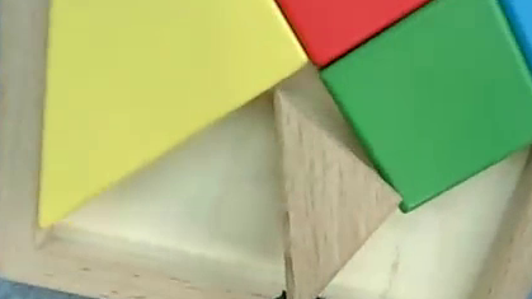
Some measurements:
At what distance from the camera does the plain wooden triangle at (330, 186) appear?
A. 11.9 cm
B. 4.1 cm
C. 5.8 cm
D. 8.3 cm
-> A
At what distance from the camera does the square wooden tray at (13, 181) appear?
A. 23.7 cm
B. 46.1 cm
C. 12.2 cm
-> C
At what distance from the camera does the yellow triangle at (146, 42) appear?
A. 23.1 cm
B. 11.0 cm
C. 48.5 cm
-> B
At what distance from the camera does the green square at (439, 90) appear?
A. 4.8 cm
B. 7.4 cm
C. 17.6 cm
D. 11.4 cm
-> D
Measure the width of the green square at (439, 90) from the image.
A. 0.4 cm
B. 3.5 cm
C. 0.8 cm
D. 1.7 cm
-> B
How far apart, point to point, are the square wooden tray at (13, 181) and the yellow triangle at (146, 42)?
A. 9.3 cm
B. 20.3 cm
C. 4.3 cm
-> C
